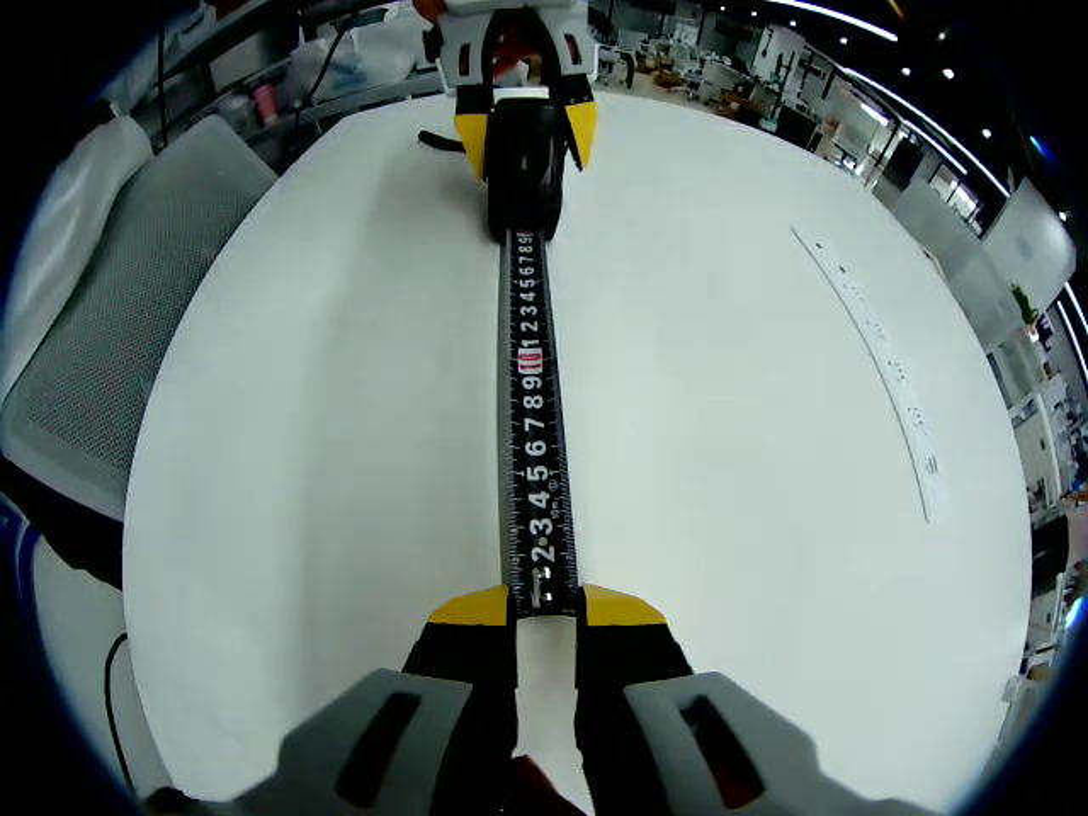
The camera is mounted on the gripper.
How much jaw opening does the black tape measure at x=538, y=526 require?
0.9 inches
Depth of the black tape measure at x=538, y=526 from the viewer?
A: 4.7 inches
B: 1.3 inches
C: 2.5 inches
A
